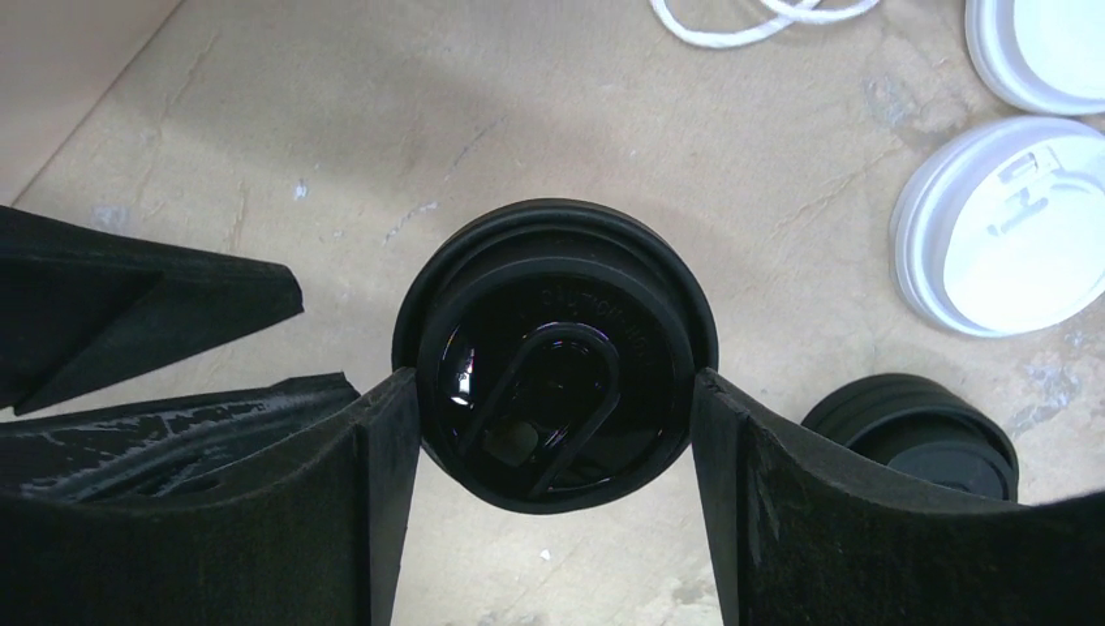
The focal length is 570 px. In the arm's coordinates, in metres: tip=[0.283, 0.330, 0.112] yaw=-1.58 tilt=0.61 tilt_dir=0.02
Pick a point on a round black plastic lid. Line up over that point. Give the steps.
Round black plastic lid: pixel (558, 335)
Spot straight below the gripper: (556, 380)
Error right in the picture ~ 0.000 m
Error up in the picture ~ 0.015 m
Picture right, in the arm's axes = (cos(yaw), sin(yaw)) = (cos(-1.58), sin(-1.58)) = (-0.009, -1.000)
Picture up, in the arm's axes = (-sin(yaw), cos(yaw)) = (1.000, -0.009)
Move = error right * picture right + error up * picture up = 0.000 * (-0.009, -1.000) + 0.015 * (1.000, -0.009) = (0.015, 0.000) m
New position = tip + move = (0.283, 0.330) + (0.015, 0.000) = (0.298, 0.330) m
Distance to move = sqrt(0.015**2 + 0.000**2) = 0.015 m
Lined up before moving (within 0.02 m)? 0.015 < 0.02, so yes
